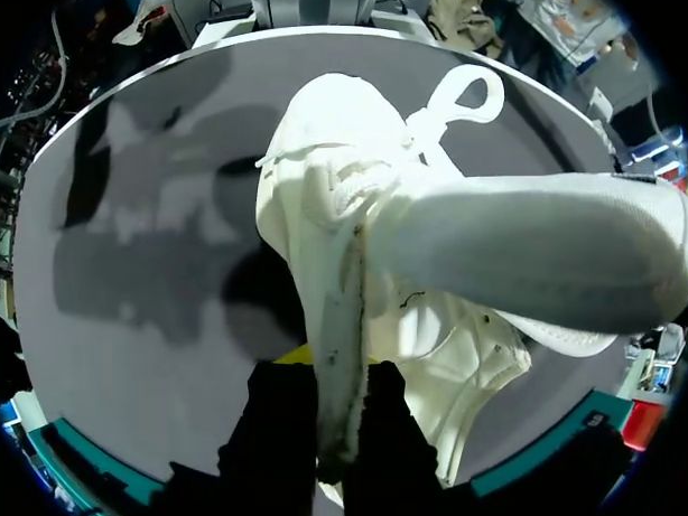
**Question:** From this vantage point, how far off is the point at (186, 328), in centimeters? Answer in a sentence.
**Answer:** The range from the camera to the point at (186, 328) is 16.8 centimeters.

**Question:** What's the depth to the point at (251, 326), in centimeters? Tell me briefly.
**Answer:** The point at (251, 326) sits 17.5 centimeters from the camera.

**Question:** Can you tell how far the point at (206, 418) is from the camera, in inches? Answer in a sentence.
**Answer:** The estimated depth of the point at (206, 418) from the camera is 6.3 inches.

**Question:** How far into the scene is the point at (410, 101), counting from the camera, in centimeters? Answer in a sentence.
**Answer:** From the lens, the point at (410, 101) is about 20.8 centimeters away.

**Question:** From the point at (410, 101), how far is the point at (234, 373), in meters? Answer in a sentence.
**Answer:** A straight line from the point at (410, 101) to the point at (234, 373) would be 0.316 meters long.

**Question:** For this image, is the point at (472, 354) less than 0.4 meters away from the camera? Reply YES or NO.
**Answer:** YES

